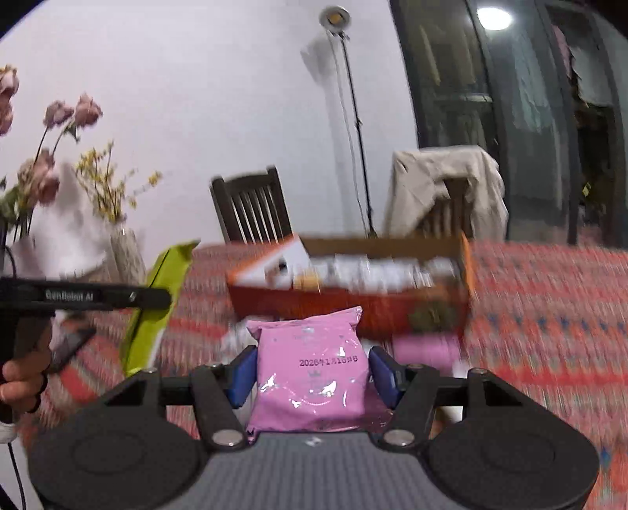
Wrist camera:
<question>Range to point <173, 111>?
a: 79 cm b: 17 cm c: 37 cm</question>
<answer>a</answer>
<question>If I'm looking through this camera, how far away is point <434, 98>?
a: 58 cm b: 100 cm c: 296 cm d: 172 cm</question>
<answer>d</answer>
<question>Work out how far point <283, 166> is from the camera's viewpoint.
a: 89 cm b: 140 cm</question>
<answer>b</answer>
